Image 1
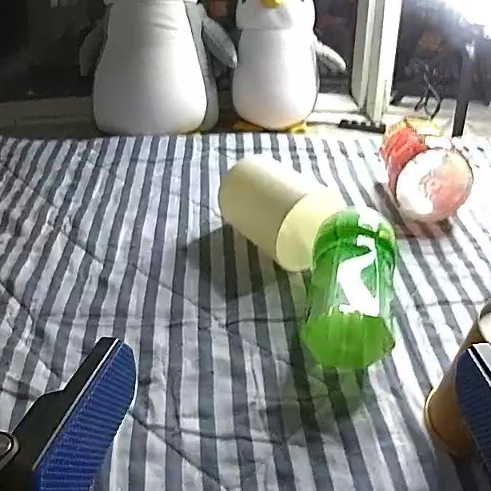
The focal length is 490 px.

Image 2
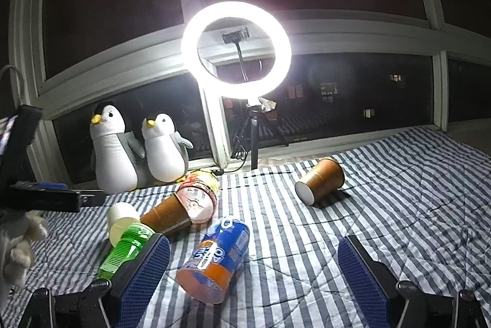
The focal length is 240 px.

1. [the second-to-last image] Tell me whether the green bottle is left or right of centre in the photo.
Right
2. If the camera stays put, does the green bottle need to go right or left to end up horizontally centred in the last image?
Right
